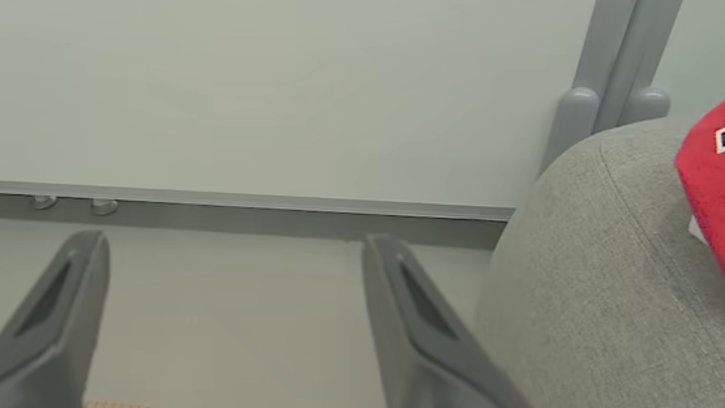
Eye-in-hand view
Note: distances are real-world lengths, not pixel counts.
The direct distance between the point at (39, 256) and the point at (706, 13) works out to 78.6 centimetres.
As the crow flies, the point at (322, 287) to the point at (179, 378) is 21.0 centimetres.
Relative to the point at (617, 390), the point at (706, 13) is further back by 35.3 centimetres.
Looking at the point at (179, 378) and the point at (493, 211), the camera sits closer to the point at (179, 378).
